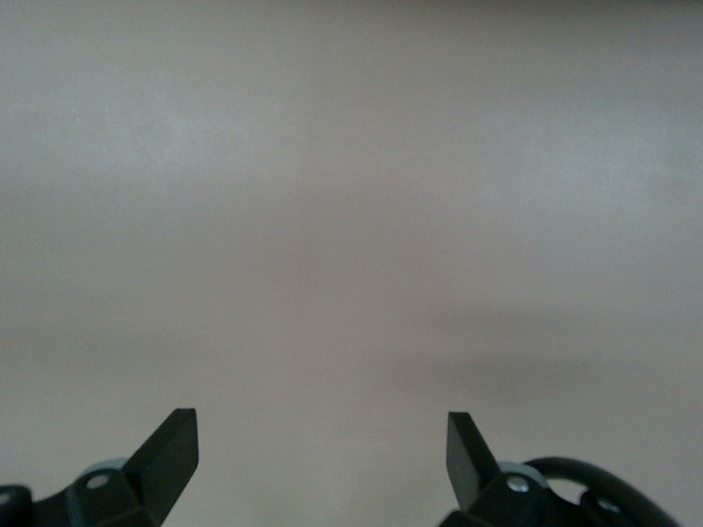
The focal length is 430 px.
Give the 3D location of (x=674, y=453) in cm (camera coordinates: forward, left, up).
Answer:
(62.4, -47.5, -28.0)

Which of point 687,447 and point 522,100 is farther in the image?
point 687,447

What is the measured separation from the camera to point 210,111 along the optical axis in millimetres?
543

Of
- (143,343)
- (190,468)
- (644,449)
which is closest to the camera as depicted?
(190,468)

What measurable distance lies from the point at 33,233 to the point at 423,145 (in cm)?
52.8

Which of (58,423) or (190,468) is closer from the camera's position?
(190,468)

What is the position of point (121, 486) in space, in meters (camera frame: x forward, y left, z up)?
(0.107, 0.059, -0.057)

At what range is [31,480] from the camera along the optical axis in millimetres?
602

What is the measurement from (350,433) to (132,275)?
0.373m

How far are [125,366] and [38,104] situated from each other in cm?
35.8

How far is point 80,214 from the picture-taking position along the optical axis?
555mm

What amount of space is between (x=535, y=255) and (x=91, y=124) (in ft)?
2.002

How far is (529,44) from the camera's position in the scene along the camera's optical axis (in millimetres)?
542

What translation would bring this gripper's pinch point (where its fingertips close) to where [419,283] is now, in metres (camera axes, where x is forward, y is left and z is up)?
(0.419, -0.099, 0.034)

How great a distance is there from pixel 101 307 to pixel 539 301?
1.974ft

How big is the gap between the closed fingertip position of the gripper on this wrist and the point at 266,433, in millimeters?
488

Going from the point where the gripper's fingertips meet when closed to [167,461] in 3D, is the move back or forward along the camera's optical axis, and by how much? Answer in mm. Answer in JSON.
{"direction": "back", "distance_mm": 38}

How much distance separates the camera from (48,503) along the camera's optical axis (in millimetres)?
101

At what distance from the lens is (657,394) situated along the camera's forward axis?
0.612 meters

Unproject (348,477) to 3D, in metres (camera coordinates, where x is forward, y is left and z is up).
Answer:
(0.616, 0.008, -0.309)

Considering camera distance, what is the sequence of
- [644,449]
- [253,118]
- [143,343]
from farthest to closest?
[644,449] → [143,343] → [253,118]

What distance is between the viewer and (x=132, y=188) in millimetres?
553

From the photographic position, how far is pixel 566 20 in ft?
1.767

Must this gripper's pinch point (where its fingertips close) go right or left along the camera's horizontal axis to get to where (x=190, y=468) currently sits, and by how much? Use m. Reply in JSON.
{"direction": "left", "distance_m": 0.046}

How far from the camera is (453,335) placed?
593mm

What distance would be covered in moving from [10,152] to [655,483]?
3.323 feet

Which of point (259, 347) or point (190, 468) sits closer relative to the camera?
point (190, 468)
